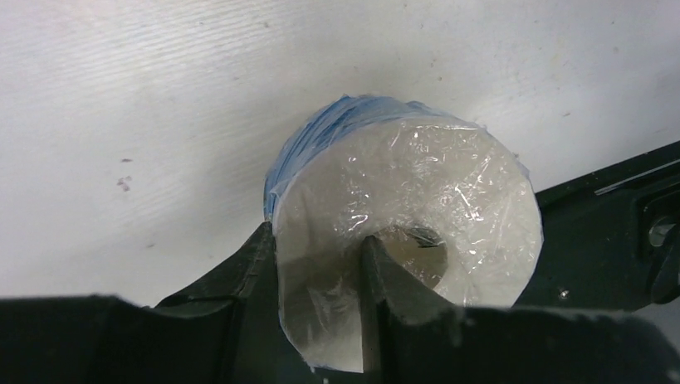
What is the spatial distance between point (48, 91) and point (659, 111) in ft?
1.452

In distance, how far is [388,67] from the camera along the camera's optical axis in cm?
23.9

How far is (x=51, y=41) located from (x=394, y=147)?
0.665 ft

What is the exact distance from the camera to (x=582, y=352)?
1.21 inches

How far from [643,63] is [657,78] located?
21 millimetres

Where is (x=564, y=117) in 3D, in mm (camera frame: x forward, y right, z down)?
(280, 175, -58)

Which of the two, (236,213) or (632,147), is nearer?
(236,213)

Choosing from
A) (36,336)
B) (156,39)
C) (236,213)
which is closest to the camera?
(36,336)

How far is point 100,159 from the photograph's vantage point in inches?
8.53

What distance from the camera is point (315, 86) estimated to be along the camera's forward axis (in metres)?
0.232

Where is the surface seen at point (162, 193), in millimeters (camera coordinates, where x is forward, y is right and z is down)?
(231, -115, 1)

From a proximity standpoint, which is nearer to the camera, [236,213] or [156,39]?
[156,39]

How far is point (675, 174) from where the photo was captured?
324 millimetres

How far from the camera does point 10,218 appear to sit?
0.707ft

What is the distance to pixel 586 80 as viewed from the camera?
27.4cm

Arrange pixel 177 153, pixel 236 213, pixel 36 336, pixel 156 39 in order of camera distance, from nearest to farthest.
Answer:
pixel 36 336 → pixel 156 39 → pixel 177 153 → pixel 236 213

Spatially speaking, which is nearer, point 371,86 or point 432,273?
point 432,273

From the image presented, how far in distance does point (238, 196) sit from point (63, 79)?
0.119m

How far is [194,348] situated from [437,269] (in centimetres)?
10.3

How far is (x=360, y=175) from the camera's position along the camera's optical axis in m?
0.121

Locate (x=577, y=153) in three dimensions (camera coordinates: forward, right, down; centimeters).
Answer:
(29.3, 19.4, -3.2)

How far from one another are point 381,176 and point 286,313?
6.0 cm

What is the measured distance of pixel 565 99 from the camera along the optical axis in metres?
0.275
